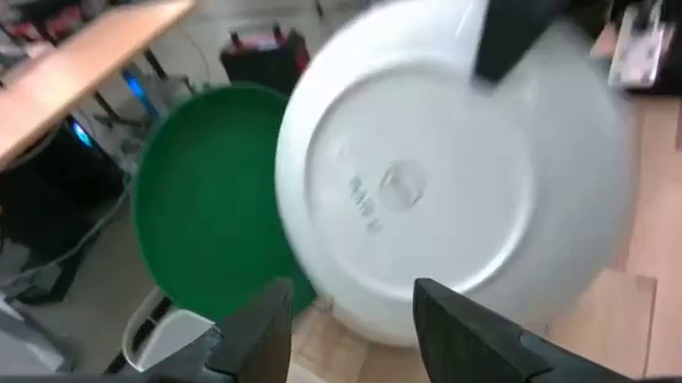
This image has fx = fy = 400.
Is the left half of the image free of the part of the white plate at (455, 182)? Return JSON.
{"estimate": "yes"}
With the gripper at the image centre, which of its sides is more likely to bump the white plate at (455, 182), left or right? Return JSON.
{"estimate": "right"}
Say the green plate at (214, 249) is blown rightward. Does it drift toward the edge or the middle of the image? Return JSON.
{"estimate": "the middle"}
